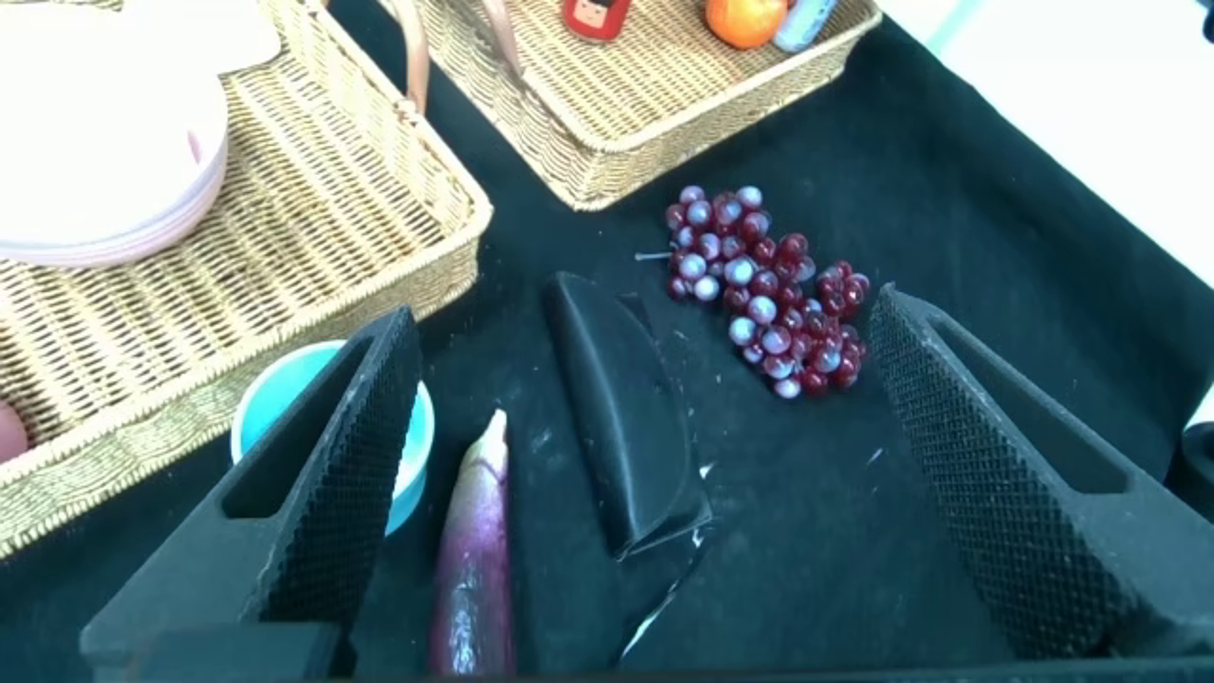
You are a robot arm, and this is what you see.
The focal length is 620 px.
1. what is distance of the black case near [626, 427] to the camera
Close to 35.4 centimetres.
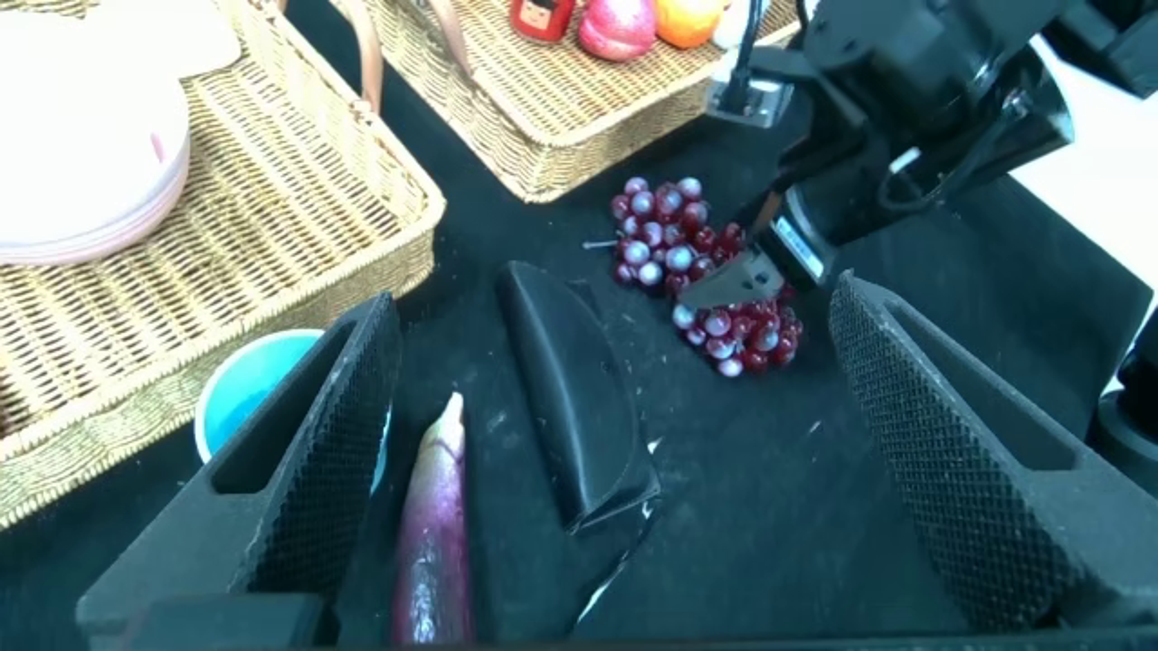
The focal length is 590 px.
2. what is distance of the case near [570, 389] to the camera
Close to 36.1 centimetres.
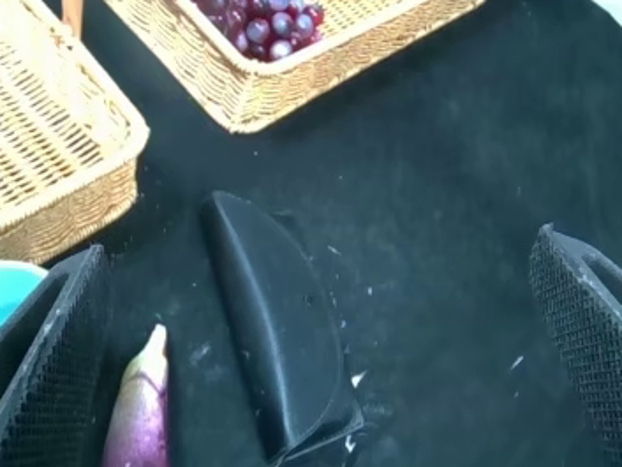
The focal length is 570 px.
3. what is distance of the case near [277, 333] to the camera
Close to 34.5 centimetres.
